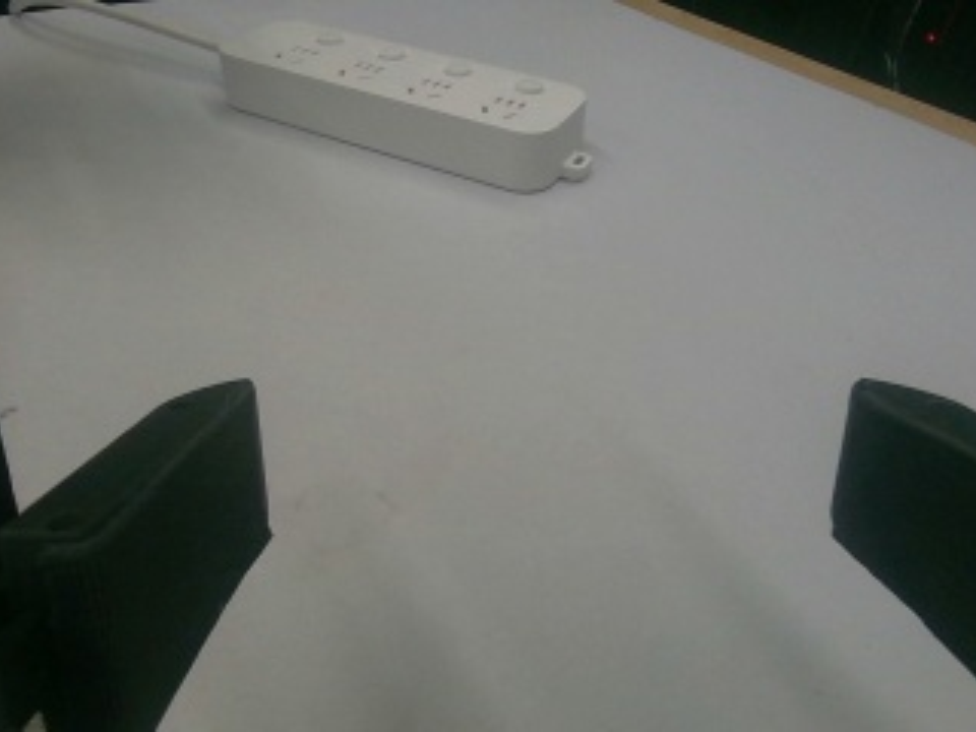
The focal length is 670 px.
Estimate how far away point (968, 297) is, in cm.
28.3
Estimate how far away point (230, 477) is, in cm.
7.9
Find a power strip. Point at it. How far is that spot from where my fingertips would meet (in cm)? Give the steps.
Where the fingertips would meet: pixel (530, 404), depth ≈ 11.2 cm
Power strip: pixel (477, 120), depth ≈ 30.8 cm
Forward = object depth - fingertip depth = 30.8 - 11.2 = 19.6 cm
Right of the fingertips ≈ -0.9 cm
Down from the fingertips ≈ -12.0 cm
Distance = √(forward² + right² + down²) = √(19.6² + (-0.9)² + (-12.0)²) = 23.0 cm
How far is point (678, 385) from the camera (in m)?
0.232
